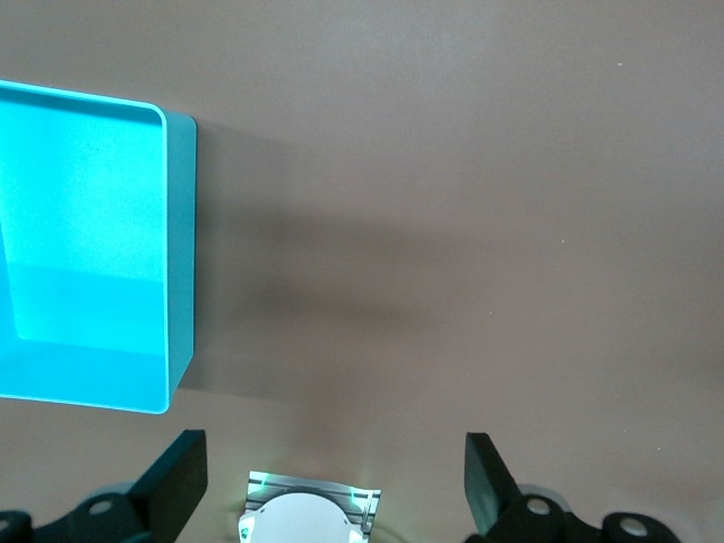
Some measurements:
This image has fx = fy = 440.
Comparing the point at 570,472 with the teal bin located at 175,248, the object at greater depth is the point at 570,472.
Comparing the point at 275,35 with the point at 449,430, the object at greater depth is the point at 449,430.
Comparing the point at 700,180 with the point at 337,447, the object at greater depth is the point at 337,447.
The photo places the point at 554,101 at a depth of 46.7cm.
